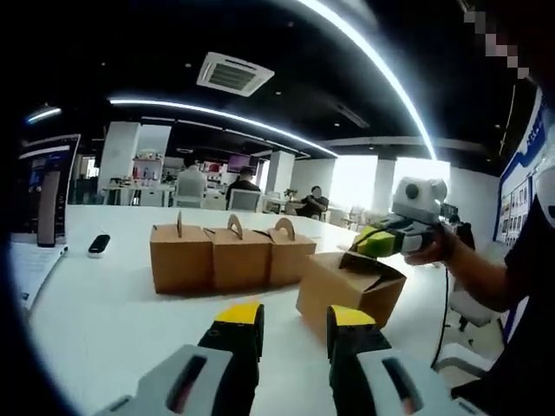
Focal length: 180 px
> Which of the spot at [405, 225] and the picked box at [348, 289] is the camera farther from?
the spot at [405, 225]
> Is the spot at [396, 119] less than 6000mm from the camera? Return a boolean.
true
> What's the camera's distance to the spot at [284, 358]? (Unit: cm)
15.7cm
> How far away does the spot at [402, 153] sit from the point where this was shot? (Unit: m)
3.651m
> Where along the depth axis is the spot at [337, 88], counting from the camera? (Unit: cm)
214.1cm
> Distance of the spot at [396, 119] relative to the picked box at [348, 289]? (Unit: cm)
360.0cm
